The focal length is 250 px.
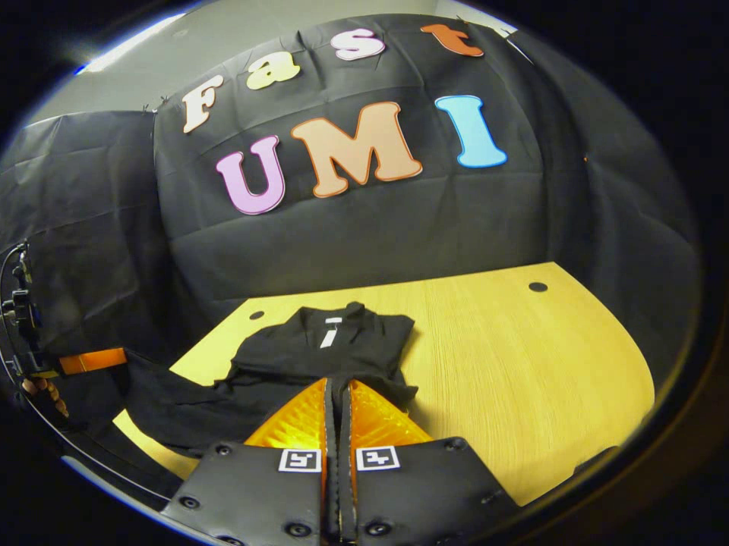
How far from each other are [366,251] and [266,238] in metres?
0.37

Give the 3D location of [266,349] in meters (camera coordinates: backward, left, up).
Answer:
(-0.491, 0.211, -0.186)

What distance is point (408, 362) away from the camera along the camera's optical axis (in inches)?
16.68

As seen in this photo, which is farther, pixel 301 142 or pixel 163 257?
pixel 163 257

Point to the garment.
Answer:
[319,356]

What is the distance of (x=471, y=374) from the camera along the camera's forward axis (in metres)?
0.35

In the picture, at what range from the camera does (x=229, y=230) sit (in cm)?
85.7

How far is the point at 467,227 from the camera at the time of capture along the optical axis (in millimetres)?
742

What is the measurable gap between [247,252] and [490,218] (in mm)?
872

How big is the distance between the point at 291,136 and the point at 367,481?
916 millimetres

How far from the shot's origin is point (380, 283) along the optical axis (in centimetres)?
85.3

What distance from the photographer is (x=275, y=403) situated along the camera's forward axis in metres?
0.34

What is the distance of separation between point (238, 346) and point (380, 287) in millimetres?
479

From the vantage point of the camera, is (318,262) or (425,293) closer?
(425,293)

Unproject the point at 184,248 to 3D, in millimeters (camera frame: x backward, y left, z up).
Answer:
(-910, 796, 150)

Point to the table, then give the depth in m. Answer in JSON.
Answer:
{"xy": [517, 356], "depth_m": 0.363}

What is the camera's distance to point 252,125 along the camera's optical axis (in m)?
0.69

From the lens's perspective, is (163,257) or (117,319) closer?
(117,319)

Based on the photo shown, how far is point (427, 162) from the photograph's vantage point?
0.69 meters
